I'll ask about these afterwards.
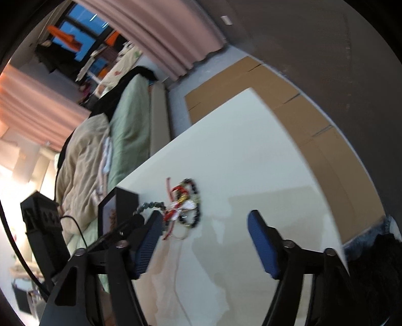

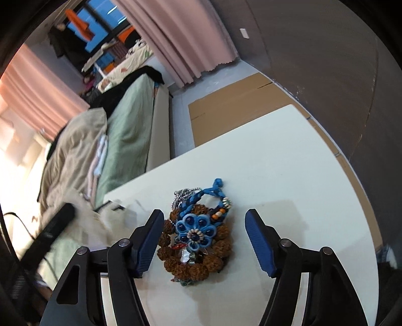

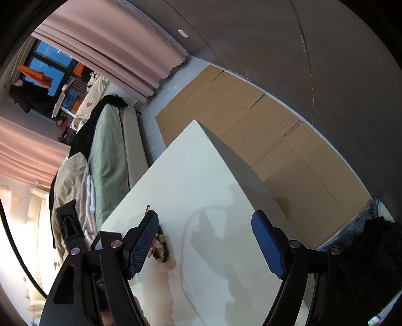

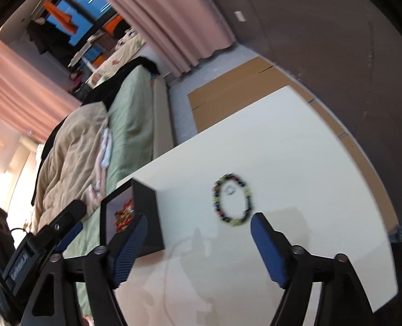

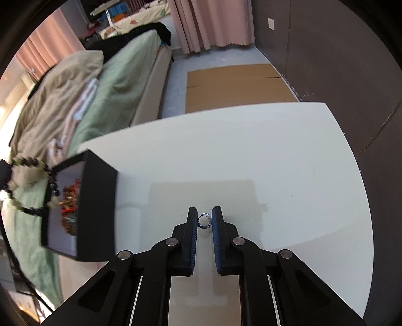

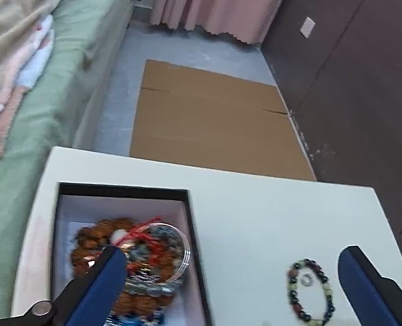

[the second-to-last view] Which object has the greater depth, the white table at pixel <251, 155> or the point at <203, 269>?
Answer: The white table at pixel <251, 155>
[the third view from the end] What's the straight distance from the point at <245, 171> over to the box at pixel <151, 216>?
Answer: 16.0 cm
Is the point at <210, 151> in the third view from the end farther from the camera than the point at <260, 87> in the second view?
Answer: No
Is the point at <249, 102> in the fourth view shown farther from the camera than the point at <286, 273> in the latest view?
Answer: Yes
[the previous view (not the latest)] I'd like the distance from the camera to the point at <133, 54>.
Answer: 48.4 cm
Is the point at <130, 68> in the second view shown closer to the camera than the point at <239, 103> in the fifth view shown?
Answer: No
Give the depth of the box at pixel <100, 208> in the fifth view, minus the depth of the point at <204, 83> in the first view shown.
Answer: -107.1 cm
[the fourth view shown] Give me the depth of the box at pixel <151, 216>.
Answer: 25.4 cm
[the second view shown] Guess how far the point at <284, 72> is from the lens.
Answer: 66.2 cm
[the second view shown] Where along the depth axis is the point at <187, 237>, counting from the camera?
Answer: 14.0 cm
